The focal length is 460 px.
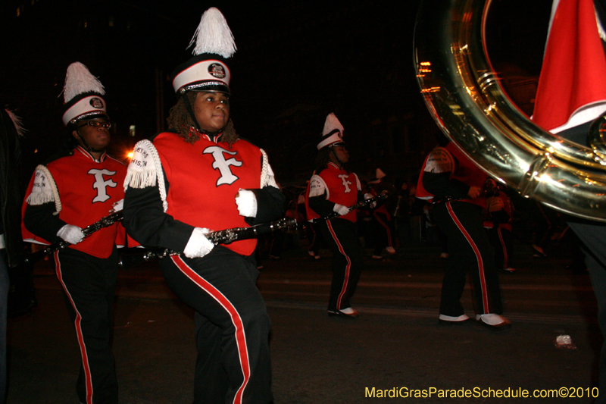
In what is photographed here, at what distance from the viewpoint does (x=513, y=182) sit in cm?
123

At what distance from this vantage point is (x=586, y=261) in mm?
1745

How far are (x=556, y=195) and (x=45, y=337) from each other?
5.79 metres

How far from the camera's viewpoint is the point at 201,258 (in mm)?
2369

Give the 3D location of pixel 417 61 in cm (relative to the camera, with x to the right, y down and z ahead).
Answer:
(34, -42, 138)

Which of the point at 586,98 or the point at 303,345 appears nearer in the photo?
the point at 586,98

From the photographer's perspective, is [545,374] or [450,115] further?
[545,374]

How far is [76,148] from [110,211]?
71 centimetres

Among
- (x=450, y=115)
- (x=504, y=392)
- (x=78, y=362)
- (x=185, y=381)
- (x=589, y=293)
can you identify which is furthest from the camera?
(x=589, y=293)

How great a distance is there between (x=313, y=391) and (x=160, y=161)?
6.42 ft

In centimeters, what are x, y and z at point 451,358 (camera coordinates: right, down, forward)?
(119, 126, 372)

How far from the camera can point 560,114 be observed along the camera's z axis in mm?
1492

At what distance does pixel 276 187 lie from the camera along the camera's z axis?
286cm

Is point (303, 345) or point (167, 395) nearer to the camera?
point (167, 395)

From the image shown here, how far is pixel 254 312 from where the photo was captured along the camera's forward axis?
217cm

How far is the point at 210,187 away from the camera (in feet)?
8.16

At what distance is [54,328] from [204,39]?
186 inches

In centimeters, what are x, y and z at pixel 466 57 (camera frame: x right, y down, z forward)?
(47, -41, 133)

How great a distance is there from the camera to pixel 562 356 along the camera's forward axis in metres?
3.57

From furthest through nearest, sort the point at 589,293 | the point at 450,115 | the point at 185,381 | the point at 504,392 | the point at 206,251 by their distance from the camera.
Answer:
the point at 589,293 > the point at 185,381 > the point at 504,392 > the point at 206,251 > the point at 450,115

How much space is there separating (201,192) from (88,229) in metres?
1.26

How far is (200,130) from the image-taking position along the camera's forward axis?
2.70 meters

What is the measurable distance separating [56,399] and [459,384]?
2.96 meters
